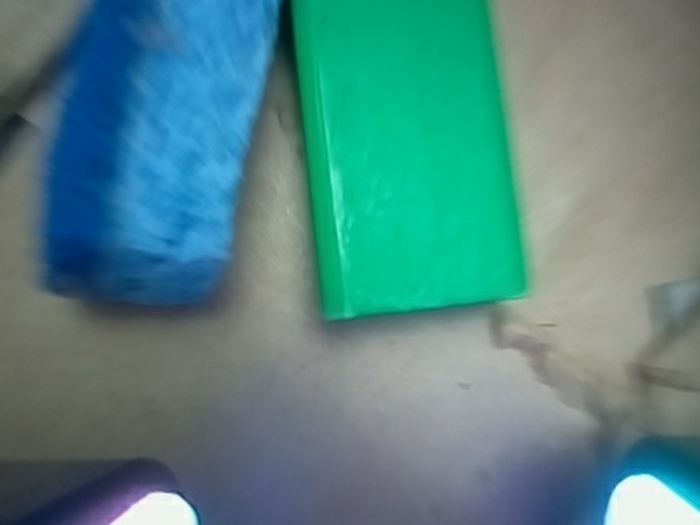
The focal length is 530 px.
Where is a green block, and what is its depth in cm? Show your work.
Location: (401, 118)
Opposite edges: (302, 121), (503, 99)
Size in the image = √((503 - 302)² + (121 - 99)²) = 202 px
Physical size ≈ 2.9 cm
Distance from the camera = focal length · physical size / size in the image = 530 · 2.9 / 202 = 7.6 cm
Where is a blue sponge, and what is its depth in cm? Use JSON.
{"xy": [161, 112], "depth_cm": 5.5}
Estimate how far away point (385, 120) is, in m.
0.072
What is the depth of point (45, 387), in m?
0.074
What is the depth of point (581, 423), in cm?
8.6
